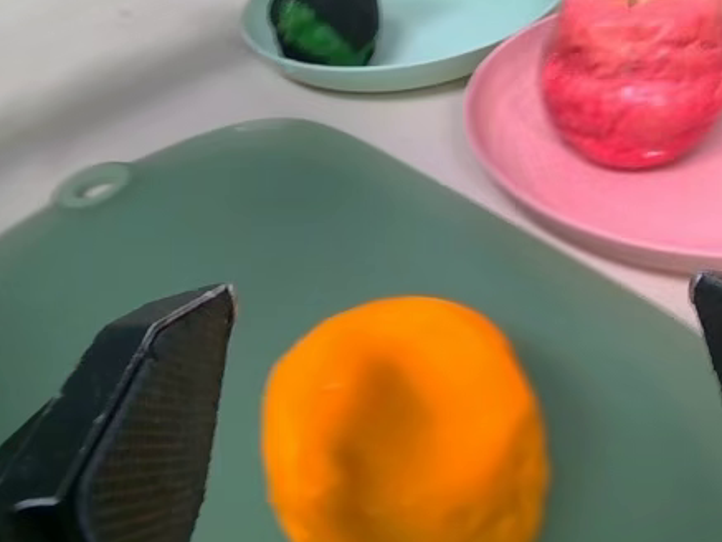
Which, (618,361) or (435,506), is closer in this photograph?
(435,506)

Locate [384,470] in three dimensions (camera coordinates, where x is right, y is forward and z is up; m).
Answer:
(0.005, 0.131, -0.040)

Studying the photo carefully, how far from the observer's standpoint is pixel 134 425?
0.068m

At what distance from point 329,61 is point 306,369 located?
0.241 meters

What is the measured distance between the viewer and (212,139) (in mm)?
338

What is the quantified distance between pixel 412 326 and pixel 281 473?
4.4 cm

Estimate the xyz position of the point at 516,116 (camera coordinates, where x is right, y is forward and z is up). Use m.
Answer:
(0.072, 0.297, 0.071)

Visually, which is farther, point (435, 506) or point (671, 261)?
point (671, 261)

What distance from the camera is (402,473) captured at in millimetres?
130

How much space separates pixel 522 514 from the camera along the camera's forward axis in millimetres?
138

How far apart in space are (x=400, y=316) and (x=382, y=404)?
0.025 meters

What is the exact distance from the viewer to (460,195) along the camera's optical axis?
270 millimetres

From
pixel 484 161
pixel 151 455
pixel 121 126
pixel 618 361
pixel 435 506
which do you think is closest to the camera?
pixel 151 455

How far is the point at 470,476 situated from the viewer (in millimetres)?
129

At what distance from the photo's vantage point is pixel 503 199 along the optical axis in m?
0.267

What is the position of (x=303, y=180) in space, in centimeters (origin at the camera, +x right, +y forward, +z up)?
(-2.6, 29.9, 4.1)

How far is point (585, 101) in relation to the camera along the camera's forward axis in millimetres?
245

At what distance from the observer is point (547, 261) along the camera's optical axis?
0.235 metres

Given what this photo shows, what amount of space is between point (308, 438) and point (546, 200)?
6.25 inches

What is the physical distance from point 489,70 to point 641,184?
3.79 inches

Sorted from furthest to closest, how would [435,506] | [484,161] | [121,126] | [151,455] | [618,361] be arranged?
[121,126] > [484,161] > [618,361] > [435,506] > [151,455]

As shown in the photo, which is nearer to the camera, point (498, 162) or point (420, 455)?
point (420, 455)

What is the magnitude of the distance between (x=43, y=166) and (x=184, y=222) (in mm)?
112
